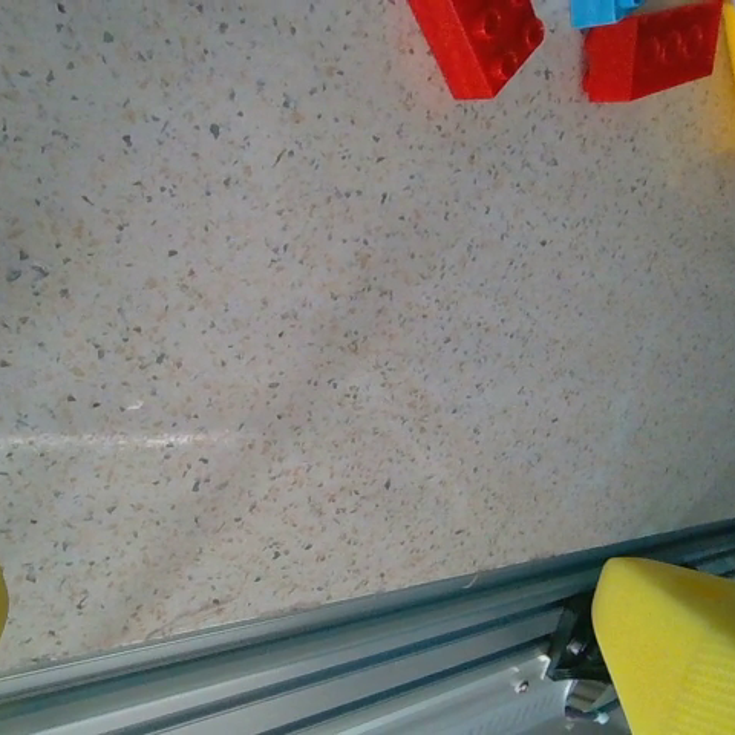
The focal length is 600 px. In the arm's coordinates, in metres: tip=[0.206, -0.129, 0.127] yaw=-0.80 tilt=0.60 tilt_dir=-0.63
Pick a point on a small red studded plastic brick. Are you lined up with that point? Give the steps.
Small red studded plastic brick: at (481, 39)
Going straight down, the gripper lands at: (88, 360)
Gap right in the image ≈ 0.139 m
Gap up in the image ≈ 0.095 m
Image right, in the arm's axes = (cos(yaw), sin(yaw)) = (cos(-0.80), sin(-0.80)) = (0.697, -0.717)
Image up, in the arm's axes = (-sin(yaw), cos(yaw)) = (0.717, 0.697)
Move = gap right × image right + gap up × image up = 0.139 × (0.697, -0.717) + 0.095 × (0.717, 0.697) = (0.165, -0.033) m
Target = tip + move = (0.206, -0.129) + (0.165, -0.033) = (0.371, -0.162) m
Distance to move = √(0.165² + (-0.033)²) = 0.168 m
Lined up (within 0.02 m)? 0.168 ≥ 0.02, so no
